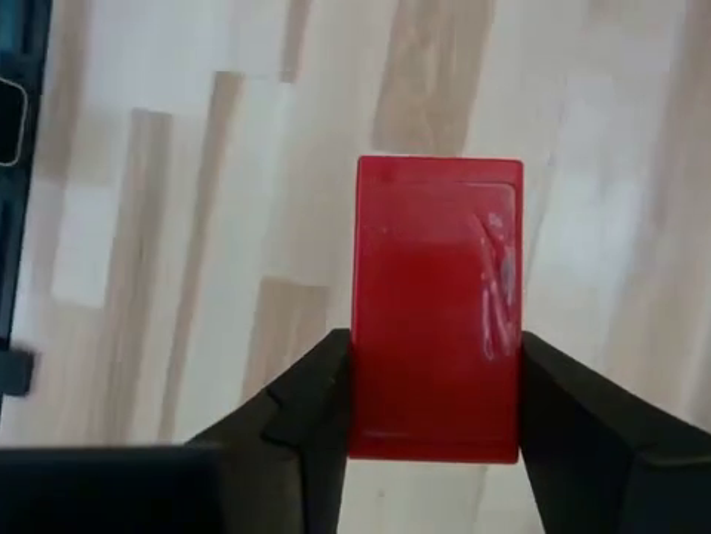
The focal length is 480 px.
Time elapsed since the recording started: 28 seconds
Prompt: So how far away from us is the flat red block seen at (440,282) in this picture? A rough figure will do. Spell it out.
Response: ninety-four millimetres

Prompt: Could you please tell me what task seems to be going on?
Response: The gripper seems to be holding a red rectangular object above a wooden surface.

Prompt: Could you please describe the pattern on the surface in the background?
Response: Light and darker wood-grain strips

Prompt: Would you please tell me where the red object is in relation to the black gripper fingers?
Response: Between the two fingers

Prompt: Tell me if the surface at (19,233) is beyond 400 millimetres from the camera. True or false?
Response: false

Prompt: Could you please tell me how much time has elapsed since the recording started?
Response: 28 seconds have elapsed since the recording started.

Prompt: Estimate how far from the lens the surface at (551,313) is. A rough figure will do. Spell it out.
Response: two hundred thirty millimetres

